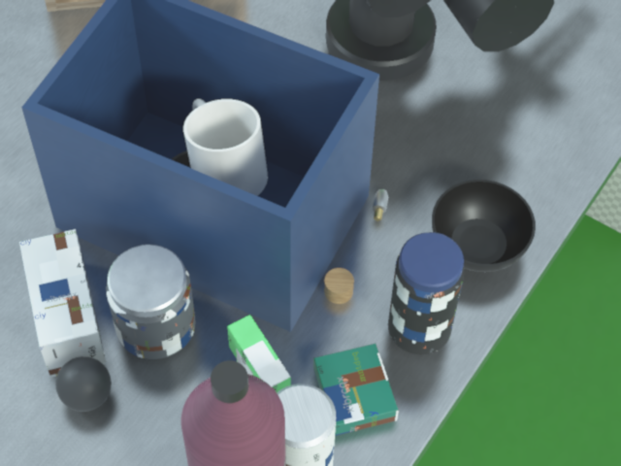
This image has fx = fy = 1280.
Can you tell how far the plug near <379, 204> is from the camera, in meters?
1.46 meters
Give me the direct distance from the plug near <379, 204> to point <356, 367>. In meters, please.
0.22 meters
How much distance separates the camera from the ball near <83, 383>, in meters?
1.29 meters
